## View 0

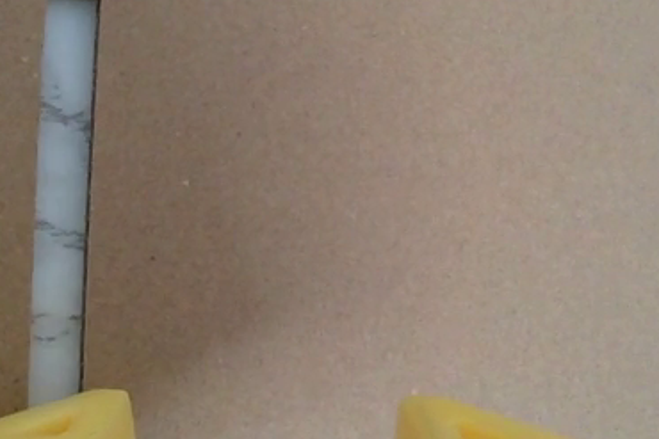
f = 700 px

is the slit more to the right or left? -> left
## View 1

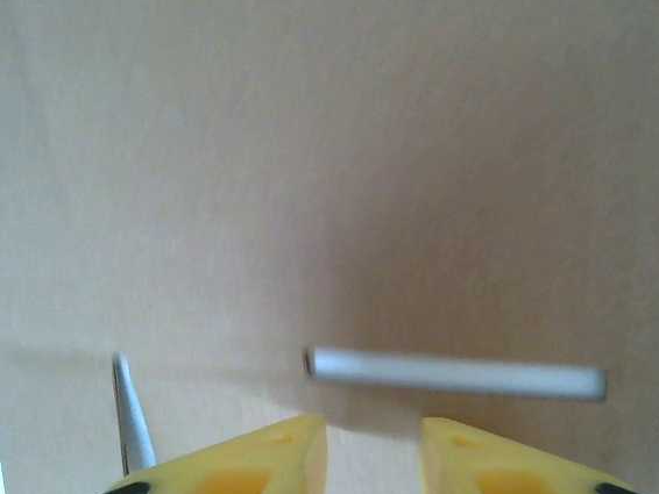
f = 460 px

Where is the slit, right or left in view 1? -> right
